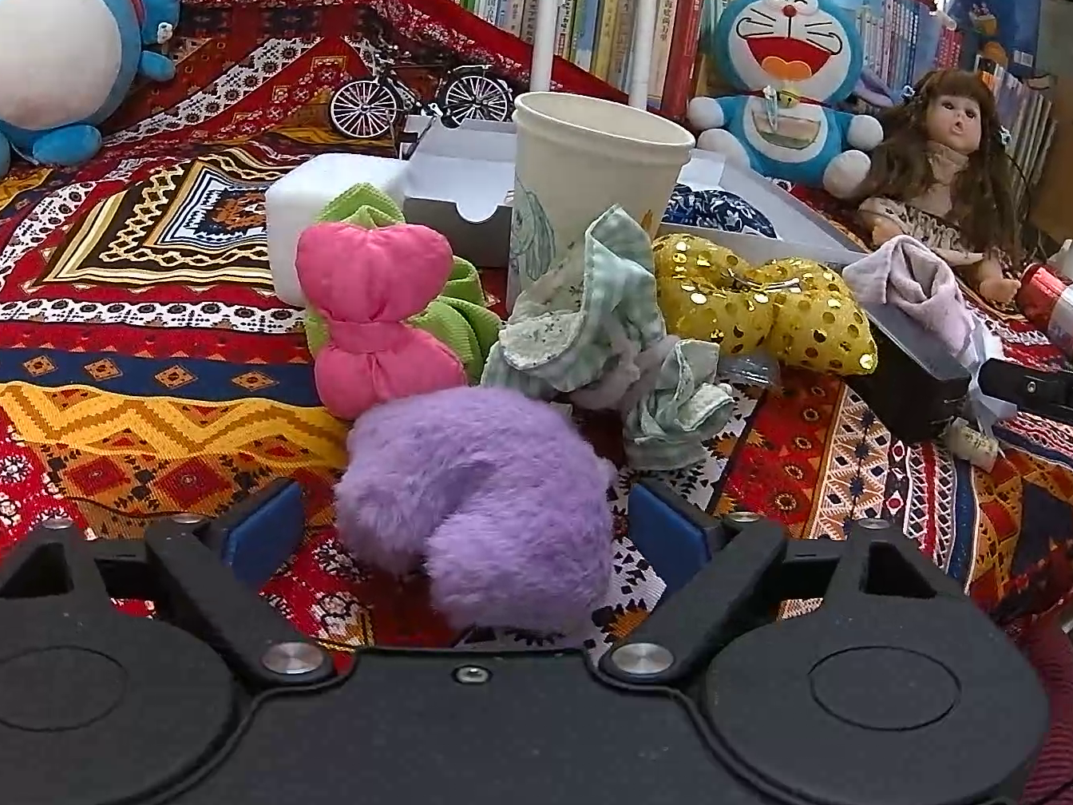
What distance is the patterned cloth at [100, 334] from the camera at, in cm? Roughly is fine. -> 22 cm
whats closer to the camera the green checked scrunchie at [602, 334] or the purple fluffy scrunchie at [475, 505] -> The purple fluffy scrunchie
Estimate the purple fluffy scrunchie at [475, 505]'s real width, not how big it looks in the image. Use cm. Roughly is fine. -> 7 cm
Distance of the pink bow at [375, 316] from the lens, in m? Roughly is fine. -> 0.17 m
